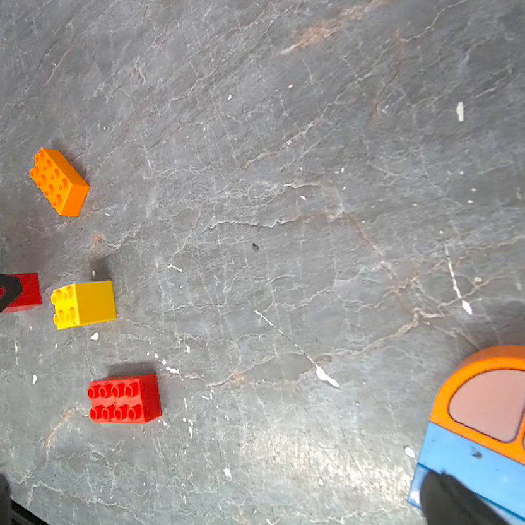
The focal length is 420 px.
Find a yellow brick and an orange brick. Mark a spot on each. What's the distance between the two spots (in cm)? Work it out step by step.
Yellow brick: at (84, 301), depth ≈ 35.0 cm
Orange brick: at (62, 186), depth ≈ 38.1 cm
Gap in the image plane ≈ 9.8 cm
Depth gap = 38.1 - 35.0 = 3.1 cm
Distance = sqrt(gap in the image plane^2 + depth gap^2) = sqrt(9.8^2 + 3.1^2) = 10.3 cm
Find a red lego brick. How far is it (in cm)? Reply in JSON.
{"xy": [125, 402], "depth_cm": 33.3}
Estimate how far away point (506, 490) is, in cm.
17.1
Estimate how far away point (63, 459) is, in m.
0.42
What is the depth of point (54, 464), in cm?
42.7
